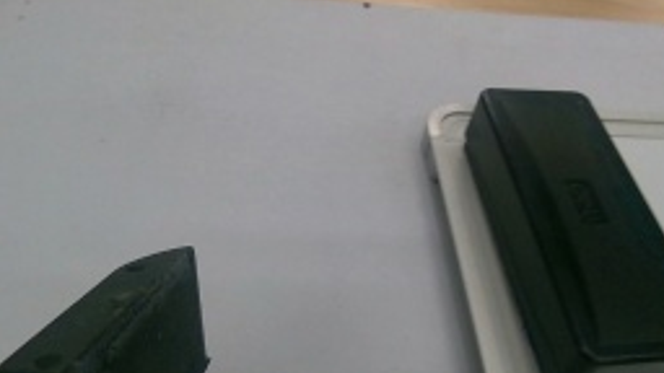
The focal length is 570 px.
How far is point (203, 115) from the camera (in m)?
0.256
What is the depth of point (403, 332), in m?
0.200
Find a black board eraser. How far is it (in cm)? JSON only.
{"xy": [592, 270], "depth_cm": 17.9}
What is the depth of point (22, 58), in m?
0.263
